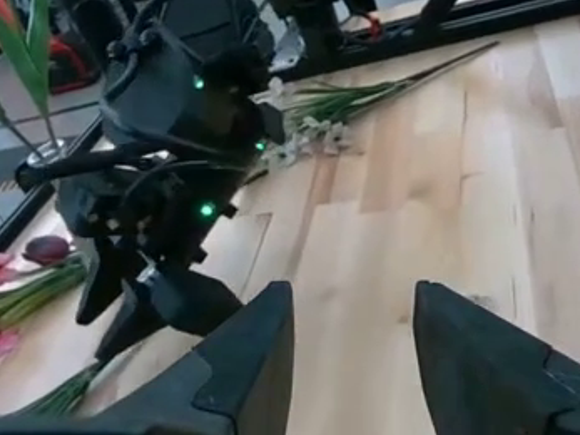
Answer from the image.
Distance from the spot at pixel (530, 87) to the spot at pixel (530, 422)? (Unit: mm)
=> 530 mm.
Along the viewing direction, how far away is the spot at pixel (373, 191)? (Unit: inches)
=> 19.4 in.
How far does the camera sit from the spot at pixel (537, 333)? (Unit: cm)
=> 32.6 cm.
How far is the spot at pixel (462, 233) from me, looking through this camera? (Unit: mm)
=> 412 mm.
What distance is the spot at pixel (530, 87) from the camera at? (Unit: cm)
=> 52.4 cm.
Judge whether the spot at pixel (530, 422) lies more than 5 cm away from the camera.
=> Yes.
